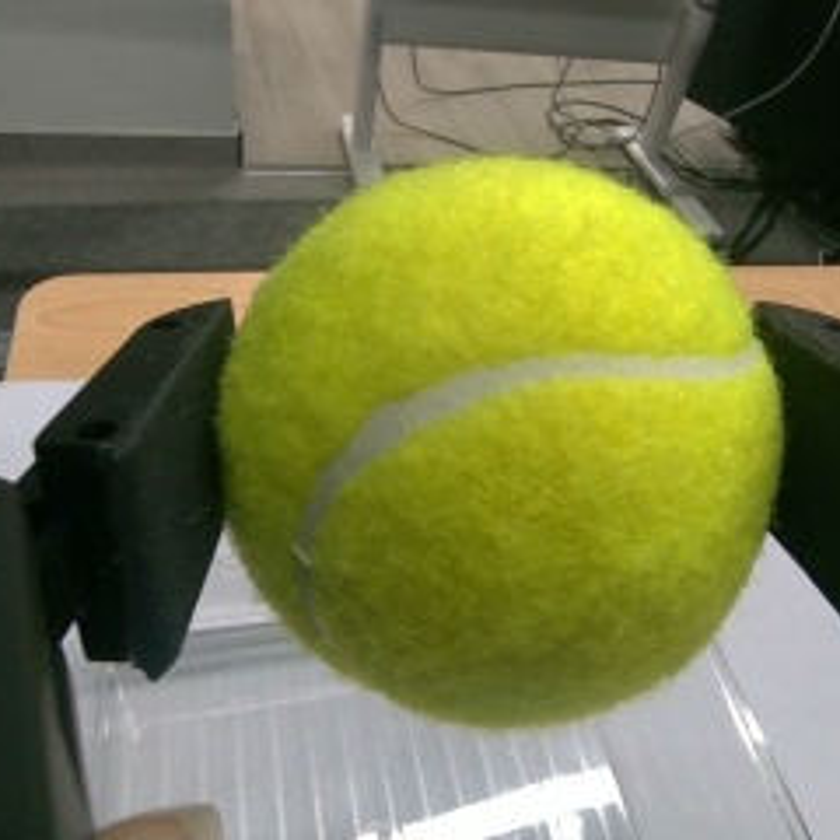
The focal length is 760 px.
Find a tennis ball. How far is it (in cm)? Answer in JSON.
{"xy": [498, 397], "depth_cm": 7.6}
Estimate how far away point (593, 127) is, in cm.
220.6
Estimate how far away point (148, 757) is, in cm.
21.2
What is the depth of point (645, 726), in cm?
24.8
